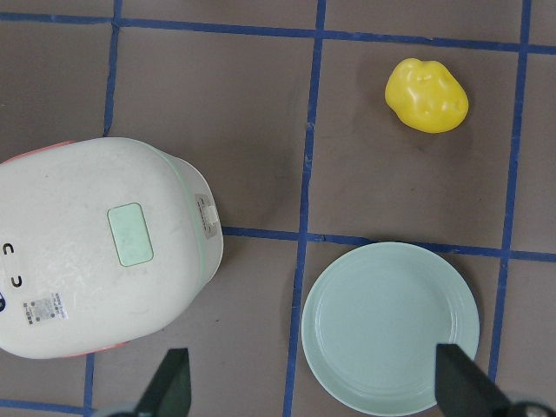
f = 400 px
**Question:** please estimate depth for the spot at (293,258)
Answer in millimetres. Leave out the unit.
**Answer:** 489

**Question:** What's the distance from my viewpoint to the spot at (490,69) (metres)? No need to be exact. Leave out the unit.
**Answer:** 0.47

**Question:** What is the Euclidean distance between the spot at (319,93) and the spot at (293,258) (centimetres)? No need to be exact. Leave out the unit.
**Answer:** 20

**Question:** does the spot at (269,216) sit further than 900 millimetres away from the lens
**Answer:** No.

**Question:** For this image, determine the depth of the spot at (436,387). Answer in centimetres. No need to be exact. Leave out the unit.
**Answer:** 15

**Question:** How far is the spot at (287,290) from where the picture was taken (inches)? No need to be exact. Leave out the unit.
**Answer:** 19

